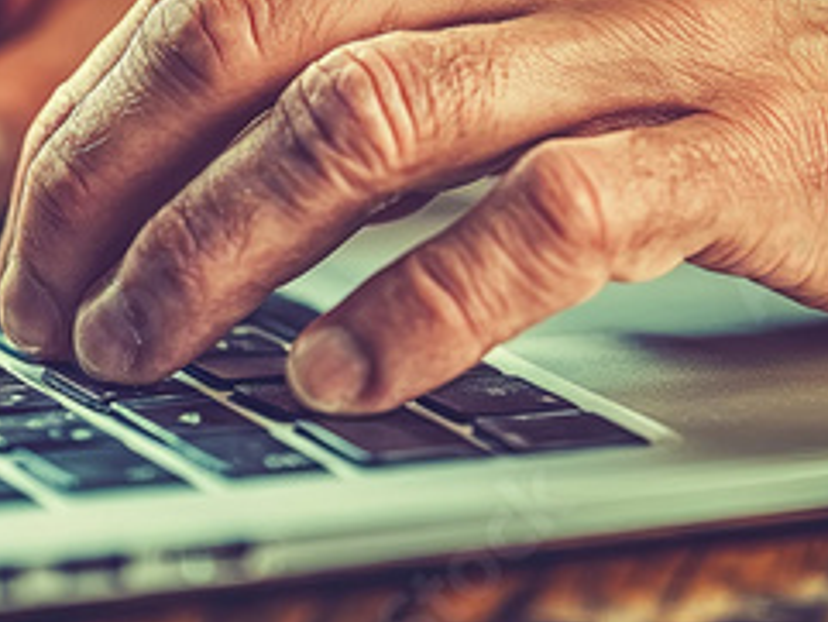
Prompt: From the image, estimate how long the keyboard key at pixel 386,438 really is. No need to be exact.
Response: Around 1 inch

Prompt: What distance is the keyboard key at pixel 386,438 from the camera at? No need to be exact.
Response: Around 16 inches

